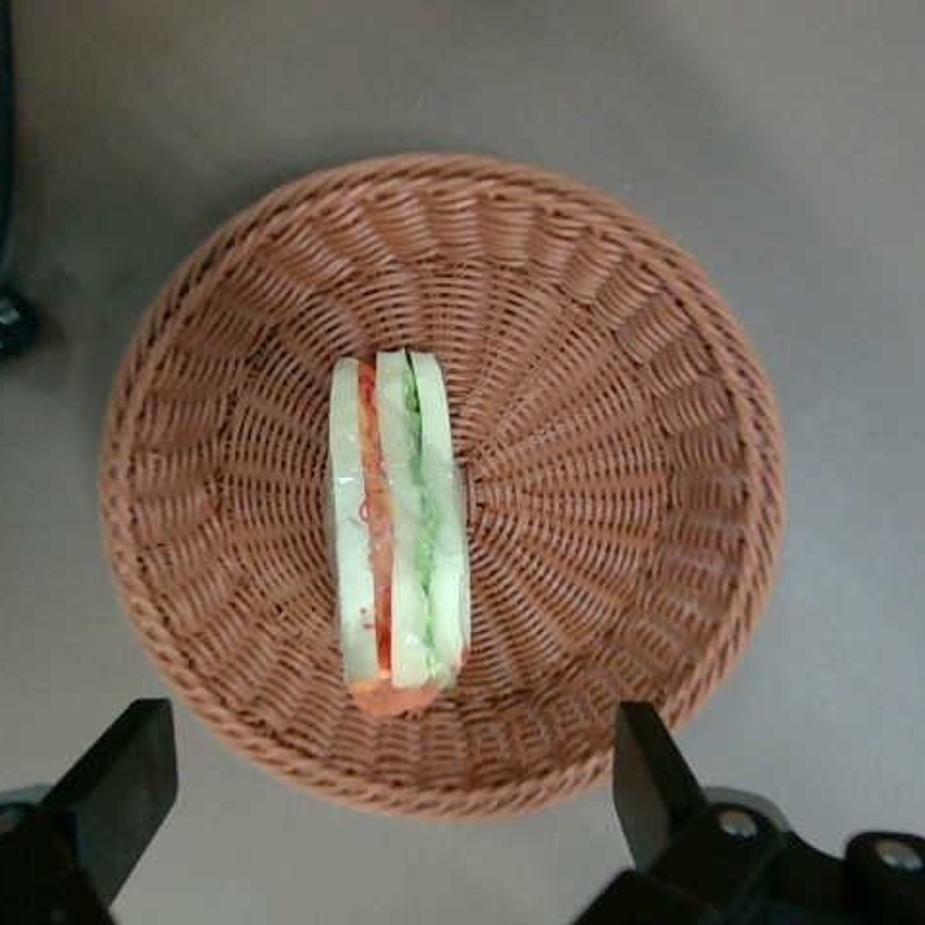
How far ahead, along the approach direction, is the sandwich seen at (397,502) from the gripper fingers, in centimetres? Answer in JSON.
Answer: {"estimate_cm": 13}
